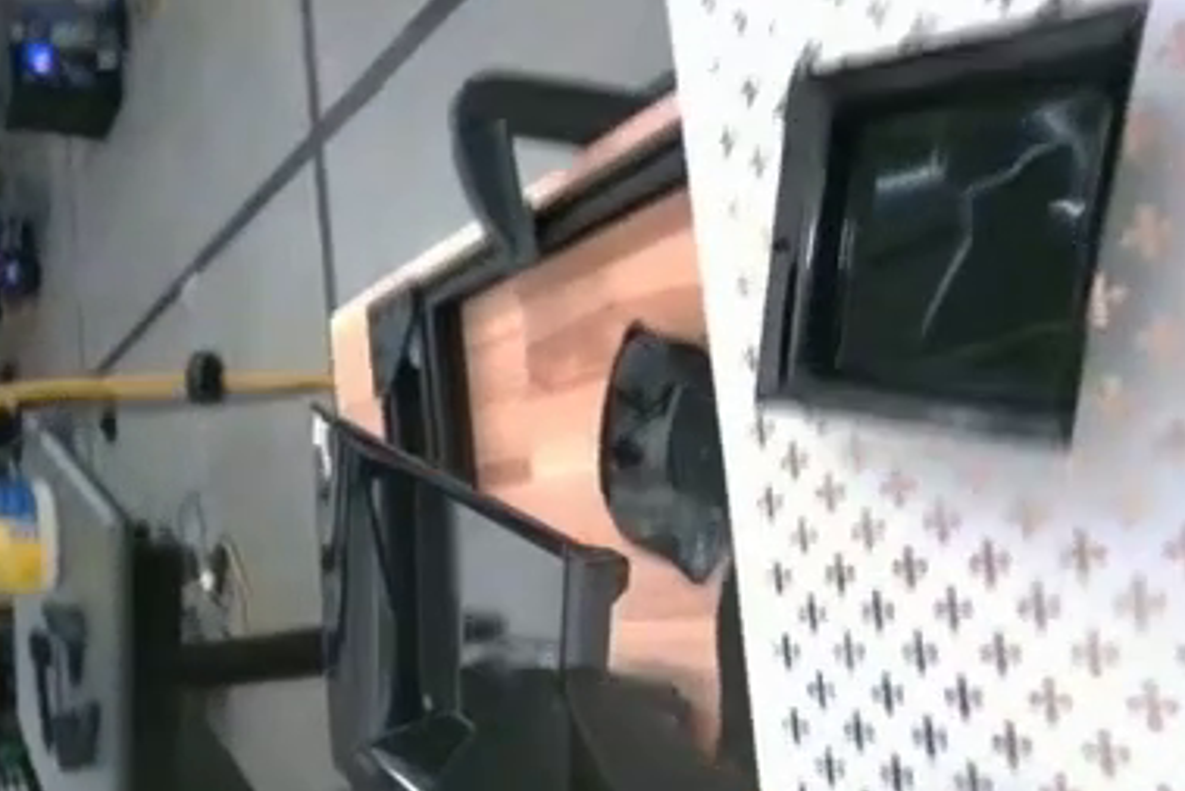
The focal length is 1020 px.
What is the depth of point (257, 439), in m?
3.265
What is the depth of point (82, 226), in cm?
515.0
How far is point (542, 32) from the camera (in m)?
1.822
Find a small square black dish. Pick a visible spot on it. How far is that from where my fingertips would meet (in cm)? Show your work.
Where the fingertips would meet: pixel (561, 712), depth ≈ 10.9 cm
Small square black dish: pixel (948, 139), depth ≈ 16.8 cm
Ahead = object depth - fingertip depth = 16.8 - 10.9 = 5.9 cm
Right of the fingertips ≈ 7.1 cm
Down from the fingertips ≈ -8.5 cm
Total distance = √(ahead² + right² + down²) = √(5.9² + 7.1² + (-8.5)²) = 12.5 cm
